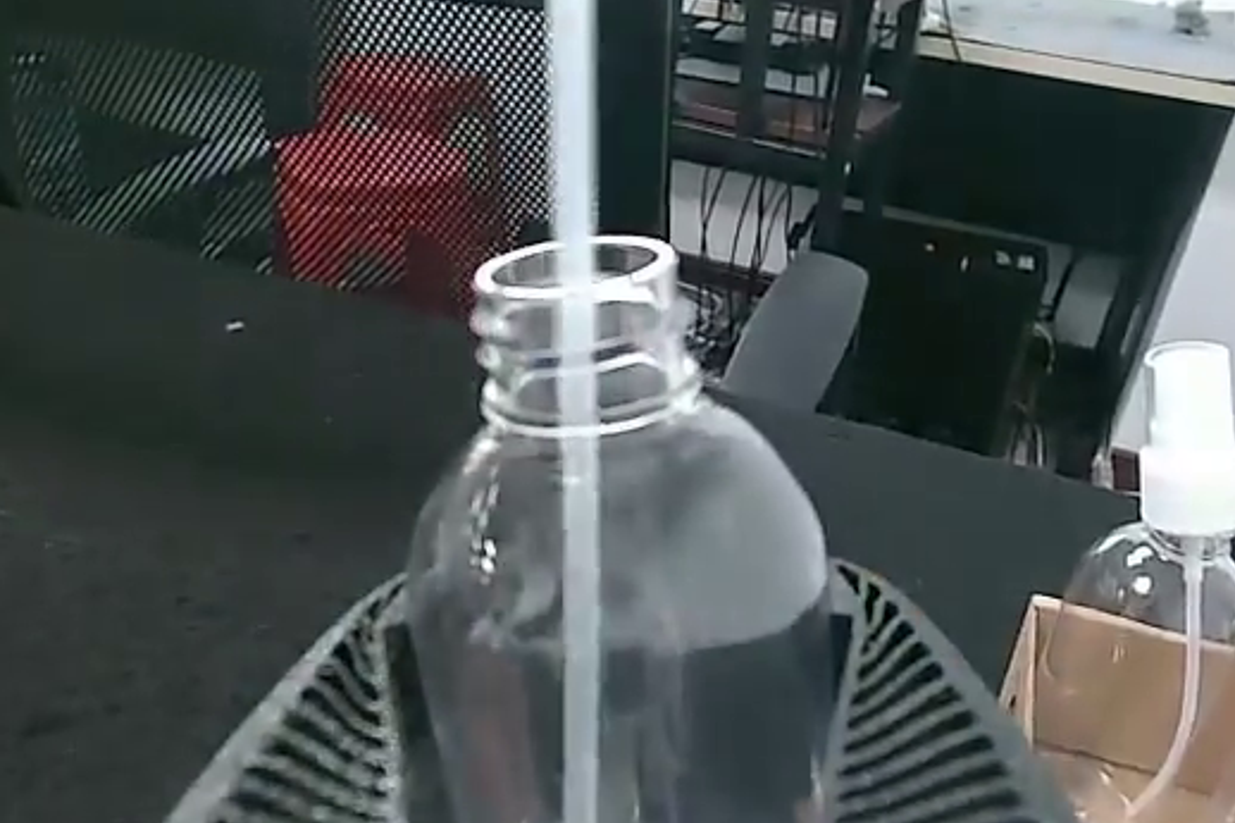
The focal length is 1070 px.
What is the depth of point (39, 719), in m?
0.382
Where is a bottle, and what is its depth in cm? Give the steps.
Location: (699, 702)
Edges: (408, 614), (830, 608)
Apparent size = √((830 − 408)² + (614 − 608)²) = 422 px
True size ≈ 4.4 cm
Distance from the camera = focal length × true size ÷ apparent size = 1070 × 4.4 ÷ 422 = 11.2 cm
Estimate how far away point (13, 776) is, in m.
0.361
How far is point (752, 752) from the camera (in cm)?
11.3
